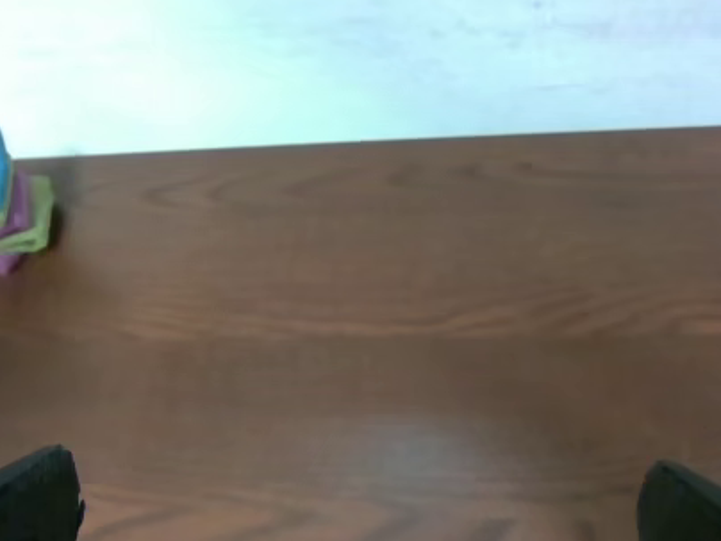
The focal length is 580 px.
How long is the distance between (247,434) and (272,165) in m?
0.42

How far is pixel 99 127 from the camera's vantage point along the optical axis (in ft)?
2.83

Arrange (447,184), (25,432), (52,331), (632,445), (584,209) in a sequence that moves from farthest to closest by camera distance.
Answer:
(447,184) > (584,209) > (52,331) > (25,432) > (632,445)

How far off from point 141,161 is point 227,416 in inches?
18.72

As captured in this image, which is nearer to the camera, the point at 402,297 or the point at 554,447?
the point at 554,447

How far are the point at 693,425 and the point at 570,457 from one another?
111 millimetres

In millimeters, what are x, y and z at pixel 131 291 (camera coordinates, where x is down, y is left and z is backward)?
(25, 263, -660)

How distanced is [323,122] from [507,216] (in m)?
0.31

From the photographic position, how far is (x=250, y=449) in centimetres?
50.8

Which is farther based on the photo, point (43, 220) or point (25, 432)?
point (43, 220)

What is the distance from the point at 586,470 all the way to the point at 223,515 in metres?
0.30

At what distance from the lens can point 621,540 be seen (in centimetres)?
42.7

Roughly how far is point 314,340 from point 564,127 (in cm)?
48.5

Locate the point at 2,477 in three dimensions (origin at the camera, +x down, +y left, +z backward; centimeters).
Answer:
(2.9, 5.0, -7.8)

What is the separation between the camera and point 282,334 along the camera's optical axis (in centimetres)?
59.5

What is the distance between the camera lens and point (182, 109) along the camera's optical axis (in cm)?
83.6

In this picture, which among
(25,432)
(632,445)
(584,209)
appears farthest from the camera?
(584,209)

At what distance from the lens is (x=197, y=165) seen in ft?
2.71

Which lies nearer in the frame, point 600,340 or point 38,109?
point 600,340

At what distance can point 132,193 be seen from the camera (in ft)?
2.60

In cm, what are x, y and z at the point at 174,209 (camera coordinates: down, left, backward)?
(-7.9, 24.4, -75.8)

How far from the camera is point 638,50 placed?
74.4cm

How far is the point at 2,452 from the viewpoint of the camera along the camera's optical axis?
526 mm
